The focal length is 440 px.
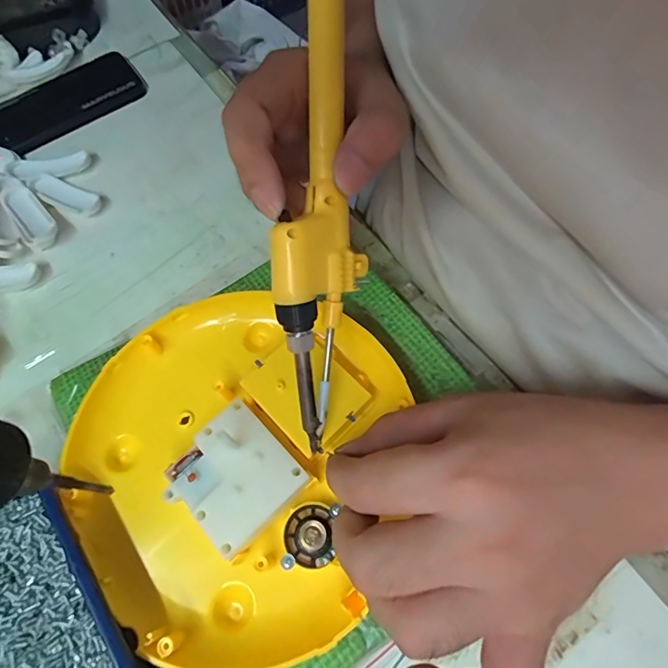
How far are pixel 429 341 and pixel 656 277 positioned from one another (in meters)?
0.118

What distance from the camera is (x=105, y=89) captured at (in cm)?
40.2

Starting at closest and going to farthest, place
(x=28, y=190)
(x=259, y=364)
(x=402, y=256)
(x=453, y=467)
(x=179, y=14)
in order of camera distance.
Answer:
(x=453, y=467) → (x=259, y=364) → (x=402, y=256) → (x=28, y=190) → (x=179, y=14)

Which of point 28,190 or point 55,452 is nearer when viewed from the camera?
point 55,452

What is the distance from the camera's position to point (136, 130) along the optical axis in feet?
1.321

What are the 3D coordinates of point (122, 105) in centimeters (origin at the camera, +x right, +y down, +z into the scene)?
(-20.1, -21.7, 40.8)

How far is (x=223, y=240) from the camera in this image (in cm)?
34.0

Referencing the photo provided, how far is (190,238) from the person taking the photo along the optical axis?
1.119ft

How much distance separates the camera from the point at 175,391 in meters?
0.260

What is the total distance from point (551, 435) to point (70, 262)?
0.346 m

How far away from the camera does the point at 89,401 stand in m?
0.245

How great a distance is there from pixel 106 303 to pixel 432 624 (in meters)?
0.289

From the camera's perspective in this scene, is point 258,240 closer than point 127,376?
No

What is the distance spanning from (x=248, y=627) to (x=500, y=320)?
8.10 inches

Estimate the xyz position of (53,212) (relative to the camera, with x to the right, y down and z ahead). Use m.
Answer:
(-0.232, -0.101, 0.357)

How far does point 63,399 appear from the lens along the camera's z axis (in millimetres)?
276

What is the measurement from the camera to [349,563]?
0.167 metres

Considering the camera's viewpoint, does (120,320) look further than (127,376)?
Yes

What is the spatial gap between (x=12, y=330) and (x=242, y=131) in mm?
252

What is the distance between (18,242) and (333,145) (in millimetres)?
286

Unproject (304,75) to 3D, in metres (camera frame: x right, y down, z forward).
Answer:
(-0.013, -0.116, 0.195)

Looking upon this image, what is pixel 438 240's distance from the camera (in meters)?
0.272

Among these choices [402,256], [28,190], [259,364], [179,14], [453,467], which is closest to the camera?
[453,467]
